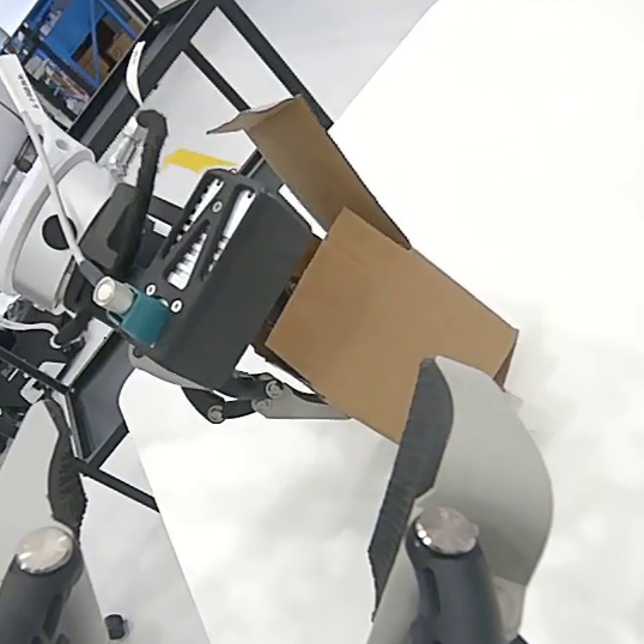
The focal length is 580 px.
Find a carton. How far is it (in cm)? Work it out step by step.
Position in the image: (370, 305)
Opposite edges: (264, 342), (394, 222)
Span in the image = √((394 − 264)² + (342 − 222)²) = 177 px
True span ≈ 8.4 cm
Depth = focal length × true span / span in the image = 580 × 8.4 / 177 = 27.5 cm
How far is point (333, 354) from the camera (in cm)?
27.1
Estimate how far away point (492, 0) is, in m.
0.55
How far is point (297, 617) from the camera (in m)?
0.35
